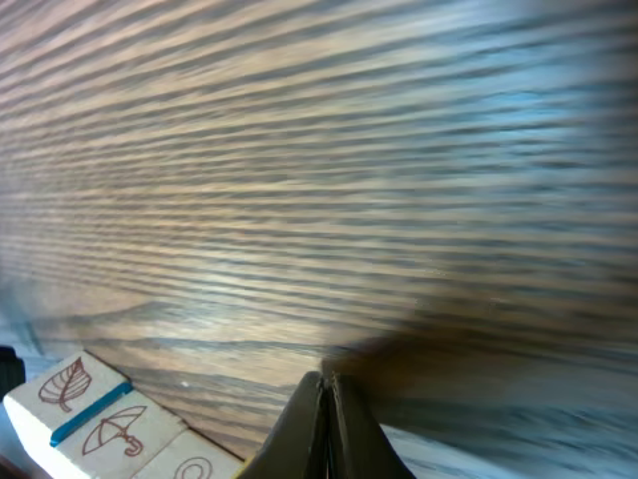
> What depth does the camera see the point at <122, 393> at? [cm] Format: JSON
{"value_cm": 15.8}
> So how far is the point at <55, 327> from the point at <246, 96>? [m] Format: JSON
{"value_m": 0.154}
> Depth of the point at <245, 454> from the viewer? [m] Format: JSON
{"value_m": 0.134}
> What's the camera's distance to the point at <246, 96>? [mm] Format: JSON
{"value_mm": 82}
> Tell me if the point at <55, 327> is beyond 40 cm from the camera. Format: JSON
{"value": false}
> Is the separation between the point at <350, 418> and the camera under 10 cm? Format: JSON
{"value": true}
